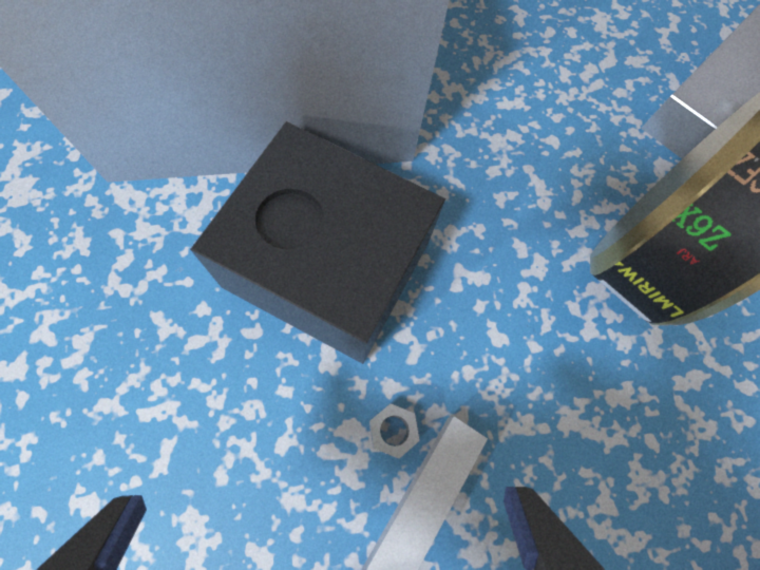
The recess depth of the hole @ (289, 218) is 0.003m.
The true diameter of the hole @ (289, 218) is 0.023m.
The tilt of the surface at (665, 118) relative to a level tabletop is 90 degrees.
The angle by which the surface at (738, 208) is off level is 42 degrees.
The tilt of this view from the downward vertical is 20 degrees.
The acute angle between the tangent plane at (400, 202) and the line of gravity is 90 degrees.
